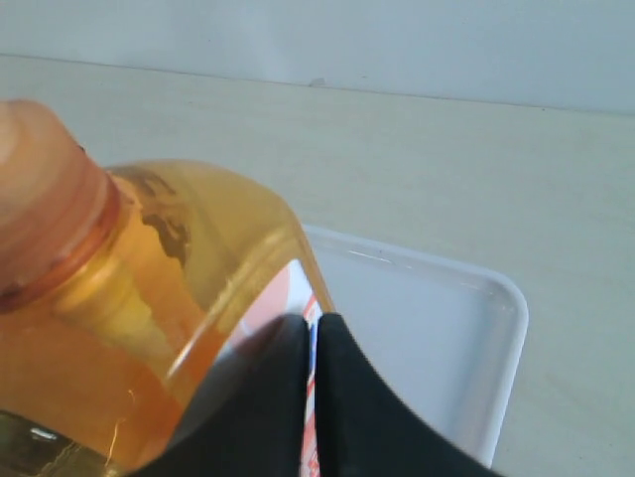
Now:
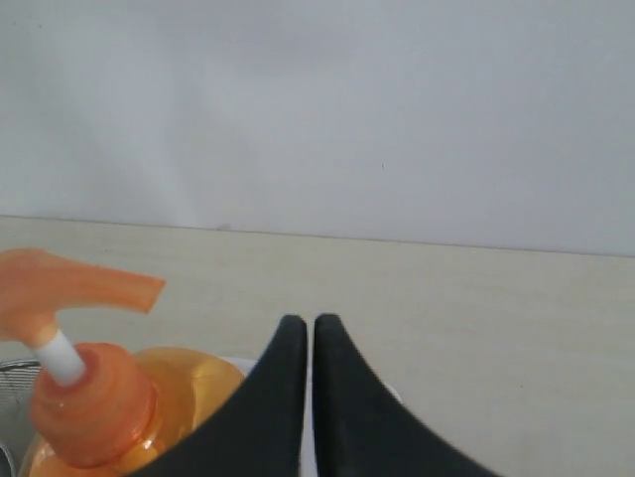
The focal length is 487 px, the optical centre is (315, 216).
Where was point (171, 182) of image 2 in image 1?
[256, 19]
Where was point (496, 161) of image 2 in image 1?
out of view
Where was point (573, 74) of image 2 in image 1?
out of view
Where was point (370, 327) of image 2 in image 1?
[489, 208]
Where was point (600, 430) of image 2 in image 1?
out of view
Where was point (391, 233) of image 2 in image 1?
[532, 92]
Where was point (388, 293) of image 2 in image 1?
[518, 169]
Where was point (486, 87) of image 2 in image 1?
out of view
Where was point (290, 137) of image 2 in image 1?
out of view
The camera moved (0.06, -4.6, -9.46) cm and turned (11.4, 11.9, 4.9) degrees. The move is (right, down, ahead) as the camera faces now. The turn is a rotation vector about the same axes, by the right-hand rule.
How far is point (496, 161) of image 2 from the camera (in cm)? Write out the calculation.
In image 1: out of view, so can't triangulate
Depth by eye ≈ 44.6 cm
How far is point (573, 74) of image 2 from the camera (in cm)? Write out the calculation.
In image 1: out of view, so can't triangulate
Depth by eye ≈ 37.5 cm
